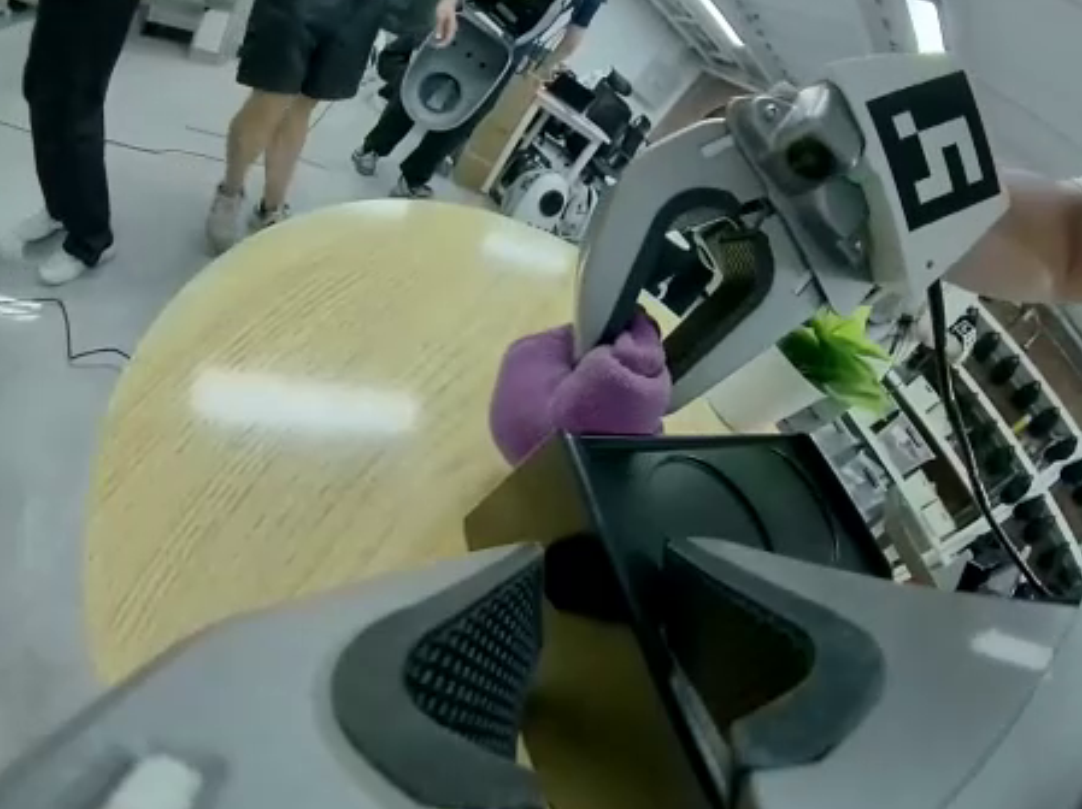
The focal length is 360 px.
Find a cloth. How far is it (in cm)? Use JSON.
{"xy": [577, 386], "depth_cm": 13.7}
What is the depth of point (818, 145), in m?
0.110
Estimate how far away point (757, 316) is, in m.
0.155
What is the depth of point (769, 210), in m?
0.146
